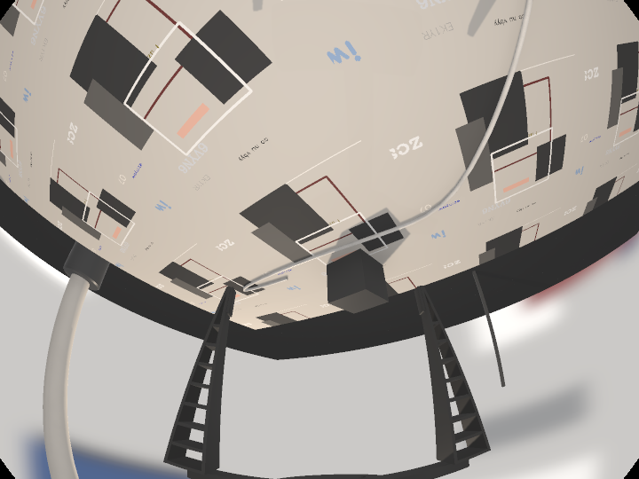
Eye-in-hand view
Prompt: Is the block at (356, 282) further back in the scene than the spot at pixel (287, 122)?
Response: Yes.

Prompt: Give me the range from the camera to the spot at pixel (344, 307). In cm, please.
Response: Around 25.6 centimeters.

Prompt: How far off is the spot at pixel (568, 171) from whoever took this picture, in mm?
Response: Around 149 millimeters.

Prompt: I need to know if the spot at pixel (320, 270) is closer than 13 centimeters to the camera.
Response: No.

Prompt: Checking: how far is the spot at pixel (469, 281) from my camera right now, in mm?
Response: Around 2260 millimeters.

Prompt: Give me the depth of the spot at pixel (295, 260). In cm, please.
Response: Around 26.5 centimeters.

